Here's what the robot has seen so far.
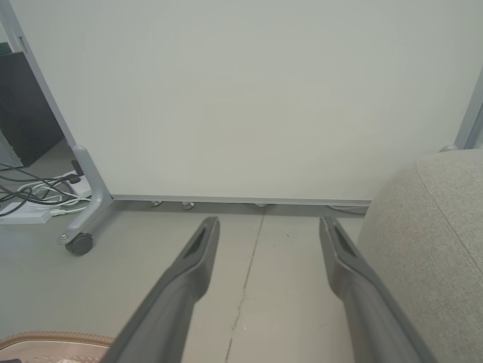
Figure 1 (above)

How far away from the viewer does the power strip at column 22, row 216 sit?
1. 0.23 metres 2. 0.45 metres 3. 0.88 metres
3
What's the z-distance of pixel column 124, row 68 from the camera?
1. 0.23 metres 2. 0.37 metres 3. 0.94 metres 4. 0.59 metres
4
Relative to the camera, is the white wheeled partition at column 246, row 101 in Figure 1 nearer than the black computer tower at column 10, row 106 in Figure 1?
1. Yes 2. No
1
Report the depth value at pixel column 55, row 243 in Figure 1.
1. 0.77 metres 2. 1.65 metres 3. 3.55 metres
1
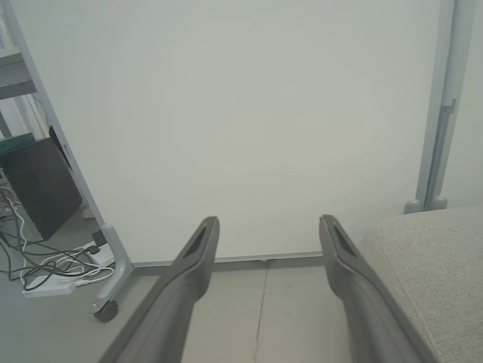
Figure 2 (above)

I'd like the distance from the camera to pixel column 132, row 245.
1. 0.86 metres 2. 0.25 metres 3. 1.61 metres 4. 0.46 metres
1
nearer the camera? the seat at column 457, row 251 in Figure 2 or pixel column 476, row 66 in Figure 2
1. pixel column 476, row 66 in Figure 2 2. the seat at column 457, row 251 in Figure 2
2
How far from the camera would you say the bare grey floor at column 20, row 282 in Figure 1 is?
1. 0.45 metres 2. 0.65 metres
2
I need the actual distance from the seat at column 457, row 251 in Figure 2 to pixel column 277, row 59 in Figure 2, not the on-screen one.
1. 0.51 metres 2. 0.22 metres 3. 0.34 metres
1
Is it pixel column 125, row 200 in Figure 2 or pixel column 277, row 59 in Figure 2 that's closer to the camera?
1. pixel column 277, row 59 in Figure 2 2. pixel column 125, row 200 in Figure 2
1
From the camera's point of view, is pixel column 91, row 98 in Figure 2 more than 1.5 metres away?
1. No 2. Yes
1
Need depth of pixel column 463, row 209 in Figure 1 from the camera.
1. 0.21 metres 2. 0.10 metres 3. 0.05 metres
1
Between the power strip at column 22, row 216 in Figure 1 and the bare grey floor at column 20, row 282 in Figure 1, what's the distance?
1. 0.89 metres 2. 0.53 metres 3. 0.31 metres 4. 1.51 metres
3
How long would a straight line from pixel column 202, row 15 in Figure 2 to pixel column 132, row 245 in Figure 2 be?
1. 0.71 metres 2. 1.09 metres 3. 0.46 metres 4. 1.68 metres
1
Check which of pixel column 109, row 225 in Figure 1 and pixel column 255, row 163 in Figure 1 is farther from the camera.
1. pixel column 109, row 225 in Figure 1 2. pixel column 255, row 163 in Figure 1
1
